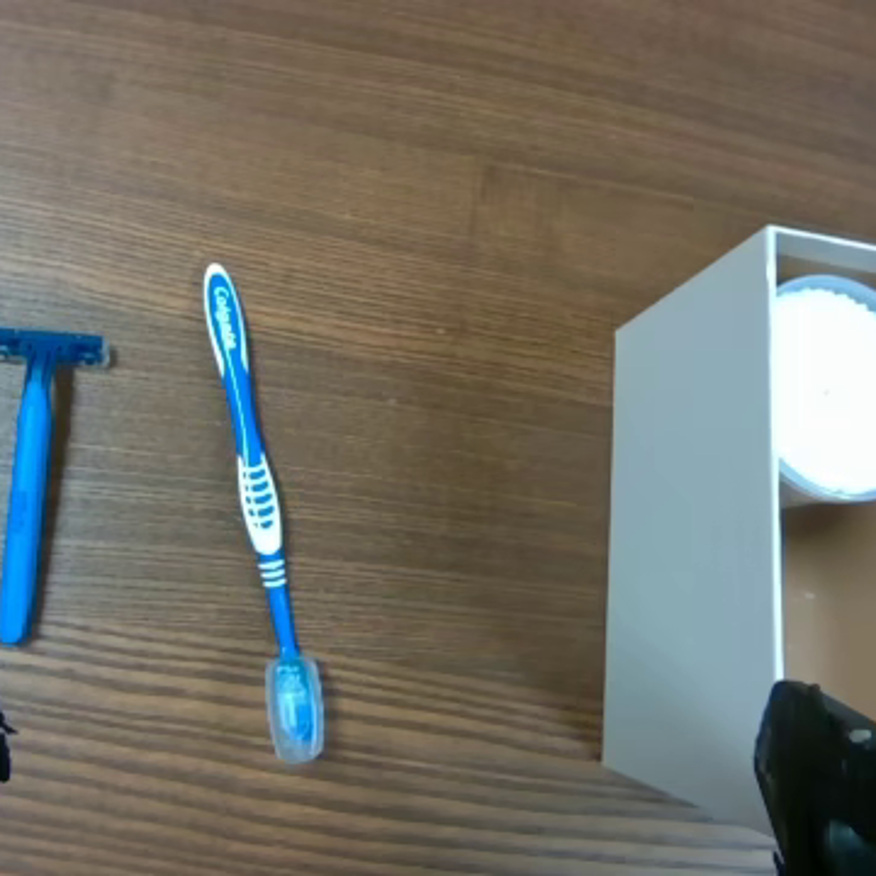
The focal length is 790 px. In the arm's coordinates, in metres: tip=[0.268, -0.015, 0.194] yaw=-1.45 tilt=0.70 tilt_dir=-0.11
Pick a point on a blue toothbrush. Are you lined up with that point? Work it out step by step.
Blue toothbrush: pixel (293, 680)
Spot straight below the gripper: (274, 653)
Error right in the picture ≈ 0.006 m
Error up in the picture ≈ -0.009 m
Picture right, in the arm's axes = (cos(yaw), sin(yaw)) = (cos(-1.45), sin(-1.45)) = (0.121, -0.993)
Picture up, in the arm's axes = (-sin(yaw), cos(yaw)) = (0.993, 0.121)
Move = error right × picture right + error up × picture up = 0.006 × (0.121, -0.993) + (-0.009) × (0.993, 0.121) = (-0.008, -0.007) m
New position = tip + move = (0.268, -0.015) + (-0.008, -0.007) = (0.260, -0.022) m
Distance to move = √((-0.008)² + (-0.007)²) = 0.011 m
Lined up (within 0.02 m)? 0.011 < 0.02, so yes
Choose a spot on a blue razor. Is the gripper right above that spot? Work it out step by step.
Blue razor: pixel (54, 351)
Spot straight below the gripper: (274, 653)
Error right in the picture ≈ -0.085 m
Error up in the picture ≈ 0.107 m
Picture right, in the arm's axes = (cos(yaw), sin(yaw)) = (cos(-1.45), sin(-1.45)) = (0.121, -0.993)
Picture up, in the arm's axes = (-sin(yaw), cos(yaw)) = (0.993, 0.121)
Move = error right × picture right + error up × picture up = -0.085 × (0.121, -0.993) + 0.107 × (0.993, 0.121) = (0.096, 0.097) m
New position = tip + move = (0.268, -0.015) + (0.096, 0.097) = (0.364, 0.082) m
Distance to move = √(0.096² + 0.097²) = 0.136 m
Lined up (within 0.02 m)? 0.136 ≥ 0.02, so no
